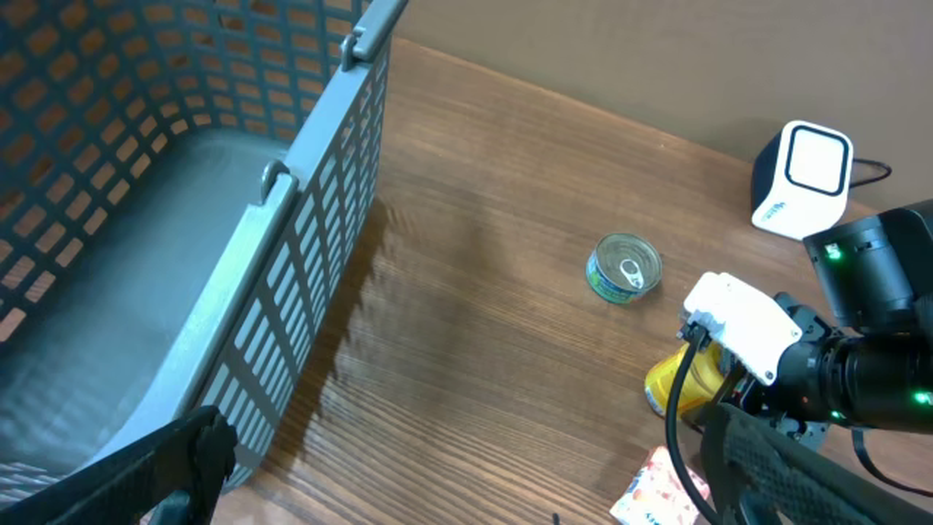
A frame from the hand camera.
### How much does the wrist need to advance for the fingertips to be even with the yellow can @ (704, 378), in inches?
8.6 inches

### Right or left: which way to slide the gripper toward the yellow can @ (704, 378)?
right

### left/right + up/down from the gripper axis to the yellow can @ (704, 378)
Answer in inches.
right by 7.3 inches / down by 6.6 inches

